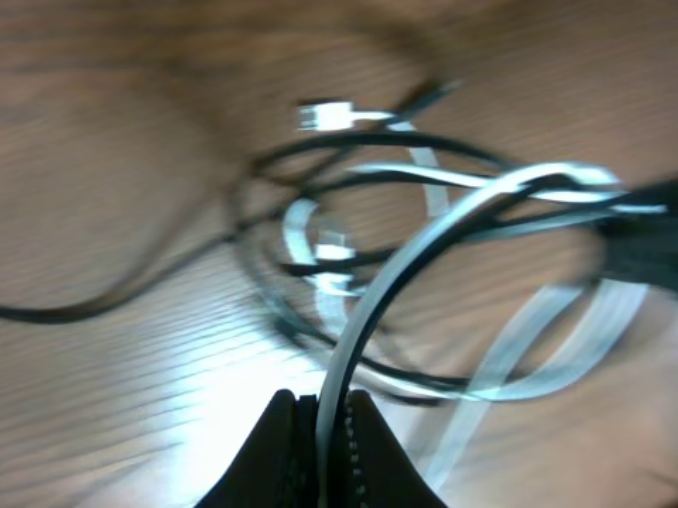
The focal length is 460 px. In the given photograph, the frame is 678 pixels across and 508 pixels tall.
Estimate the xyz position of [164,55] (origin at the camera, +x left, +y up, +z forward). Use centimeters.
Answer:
(8.5, 9.7, 21.9)

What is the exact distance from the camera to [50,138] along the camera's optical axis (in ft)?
0.690

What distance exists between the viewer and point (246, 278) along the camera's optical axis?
0.799 feet

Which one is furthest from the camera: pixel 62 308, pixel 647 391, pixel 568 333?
pixel 647 391

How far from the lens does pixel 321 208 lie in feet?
0.820

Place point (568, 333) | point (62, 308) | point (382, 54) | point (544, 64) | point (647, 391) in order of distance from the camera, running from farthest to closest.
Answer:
1. point (647, 391)
2. point (568, 333)
3. point (544, 64)
4. point (382, 54)
5. point (62, 308)

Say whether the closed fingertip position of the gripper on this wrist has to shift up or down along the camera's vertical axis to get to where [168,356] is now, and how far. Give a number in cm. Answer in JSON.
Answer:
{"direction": "down", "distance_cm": 2.0}

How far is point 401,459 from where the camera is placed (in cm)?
6.6

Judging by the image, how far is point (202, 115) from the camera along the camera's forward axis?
8.96 inches

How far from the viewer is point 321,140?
0.805ft

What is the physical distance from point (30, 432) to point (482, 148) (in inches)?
11.32

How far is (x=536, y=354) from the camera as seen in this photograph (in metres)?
0.300

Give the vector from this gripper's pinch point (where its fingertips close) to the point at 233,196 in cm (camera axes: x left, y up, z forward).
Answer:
(5.0, 6.4, 14.1)

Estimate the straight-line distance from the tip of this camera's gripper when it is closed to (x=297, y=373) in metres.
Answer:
0.167

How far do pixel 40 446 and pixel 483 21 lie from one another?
33.0 cm

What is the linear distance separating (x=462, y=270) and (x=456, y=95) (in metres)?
0.101

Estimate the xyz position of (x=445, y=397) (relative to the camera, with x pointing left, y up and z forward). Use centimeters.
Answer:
(-6.6, -8.9, 28.6)

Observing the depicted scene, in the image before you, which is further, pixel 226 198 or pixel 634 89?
pixel 634 89

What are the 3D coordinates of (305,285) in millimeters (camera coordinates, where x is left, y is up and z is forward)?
(18, -18, 253)

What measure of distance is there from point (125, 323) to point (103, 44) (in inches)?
5.36

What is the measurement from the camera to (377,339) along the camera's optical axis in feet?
0.881

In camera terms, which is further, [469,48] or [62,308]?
[469,48]

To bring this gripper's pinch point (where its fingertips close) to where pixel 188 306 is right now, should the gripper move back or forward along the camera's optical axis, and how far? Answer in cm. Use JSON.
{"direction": "forward", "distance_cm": 14.2}

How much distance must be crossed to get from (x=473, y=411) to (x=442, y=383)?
1.21 inches

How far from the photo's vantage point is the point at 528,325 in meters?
0.296

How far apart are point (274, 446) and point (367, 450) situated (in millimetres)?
14
